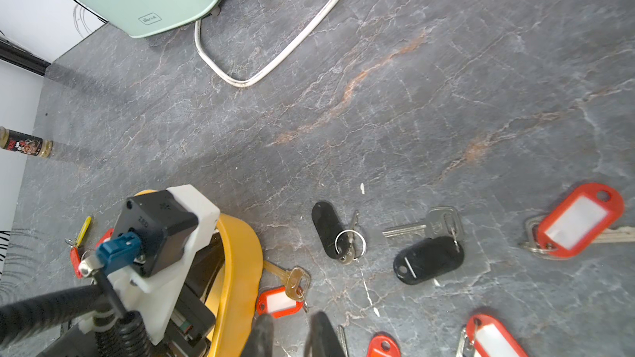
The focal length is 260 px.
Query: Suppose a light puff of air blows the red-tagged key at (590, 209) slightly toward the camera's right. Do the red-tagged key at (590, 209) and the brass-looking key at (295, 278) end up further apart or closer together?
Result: further apart
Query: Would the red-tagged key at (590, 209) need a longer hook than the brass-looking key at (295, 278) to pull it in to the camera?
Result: no
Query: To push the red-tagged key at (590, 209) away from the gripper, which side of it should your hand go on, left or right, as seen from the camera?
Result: left
